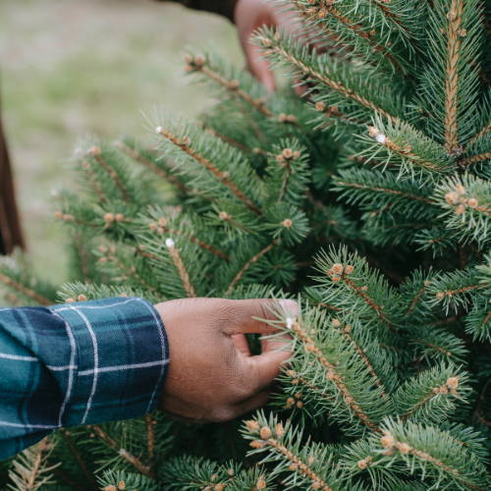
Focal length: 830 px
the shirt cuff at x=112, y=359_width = 110 mm.
